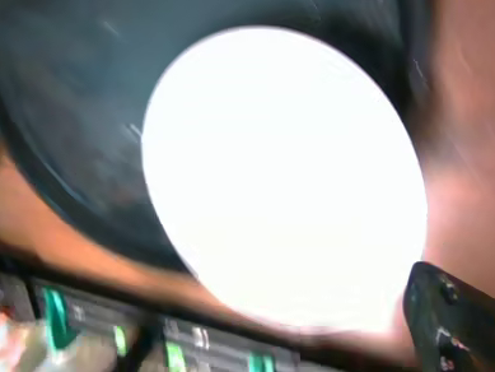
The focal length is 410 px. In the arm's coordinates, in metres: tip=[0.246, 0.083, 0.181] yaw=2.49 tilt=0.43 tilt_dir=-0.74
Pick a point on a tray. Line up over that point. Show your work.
Tray: pixel (84, 59)
Going straight down, the gripper lands at: (324, 98)
Offset right in the image ~ -0.187 m
Offset up in the image ~ 0.007 m
Image right, in the arm's axes = (cos(yaw), sin(yaw)) = (cos(2.49), sin(2.49)) = (-0.795, 0.606)
Image up, in the arm's axes = (-sin(yaw), cos(yaw)) = (-0.606, -0.795)
Move = offset right * image right + offset up * image up = -0.187 * (-0.795, 0.606) + 0.007 * (-0.606, -0.795) = (0.144, -0.119) m
Target = tip + move = (0.246, 0.083) + (0.144, -0.119) = (0.390, -0.036) m
Length of the move = sqrt(0.144**2 + (-0.119)**2) = 0.187 m
Lined up before moving (within 0.02 m)? 0.187 >= 0.02, so no
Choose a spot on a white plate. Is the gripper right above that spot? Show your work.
White plate: pixel (281, 173)
Going straight down, the gripper lands at: (324, 98)
Offset right in the image ~ -0.023 m
Offset up in the image ~ -0.056 m
Image right, in the arm's axes = (cos(yaw), sin(yaw)) = (cos(2.49), sin(2.49)) = (-0.795, 0.606)
Image up, in the arm's axes = (-sin(yaw), cos(yaw)) = (-0.606, -0.795)
Move = offset right * image right + offset up * image up = -0.023 * (-0.795, 0.606) + (-0.056) * (-0.606, -0.795) = (0.052, 0.031) m
Target = tip + move = (0.246, 0.083) + (0.052, 0.031) = (0.298, 0.114) m
Length of the move = sqrt(0.052**2 + 0.031**2) = 0.061 m
Lined up (within 0.02 m)? 0.061 >= 0.02, so no
